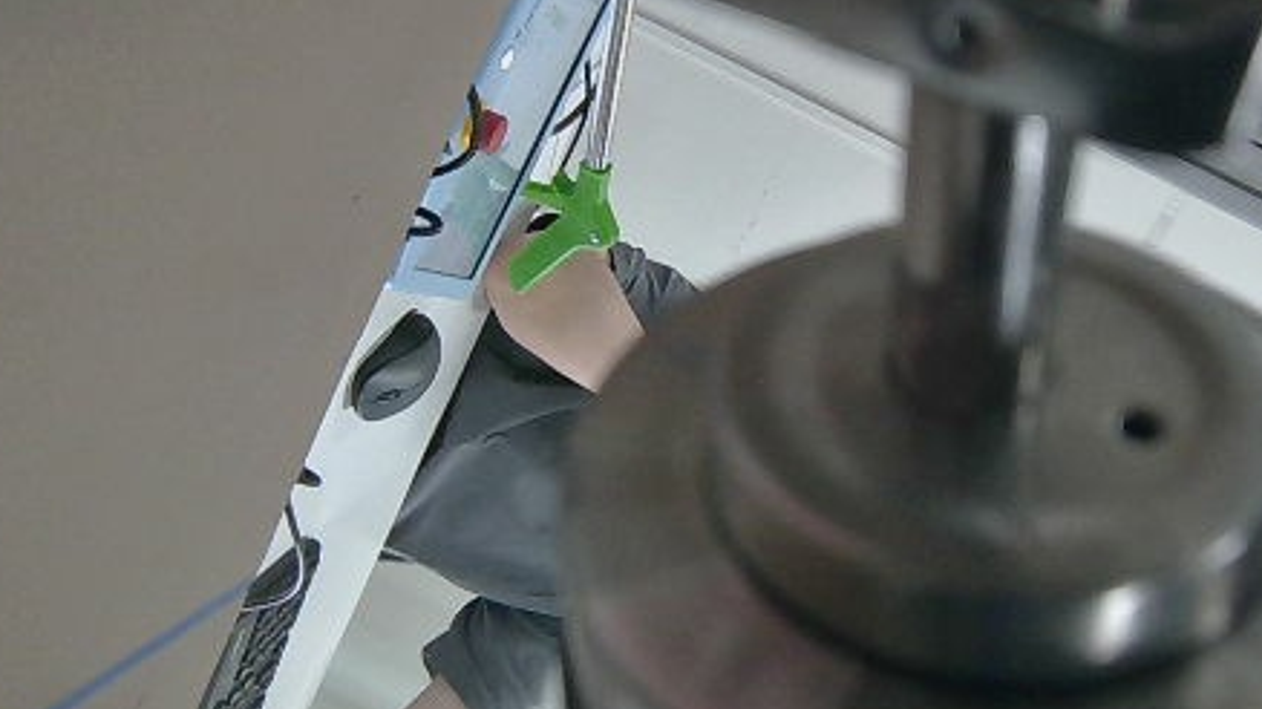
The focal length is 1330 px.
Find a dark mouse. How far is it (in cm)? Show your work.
Location: (399, 370)
Edges: (356, 411), (436, 331)
Size in pixels = √((436 - 356)² + (411 - 331)²) = 113 px
Real size ≈ 8.9 cm
Depth = focal length · real size / size in pixels = 1330 · 8.9 / 113 = 104.8 cm
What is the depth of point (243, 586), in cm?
65.7
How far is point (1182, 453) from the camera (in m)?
0.123
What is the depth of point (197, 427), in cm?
51.1
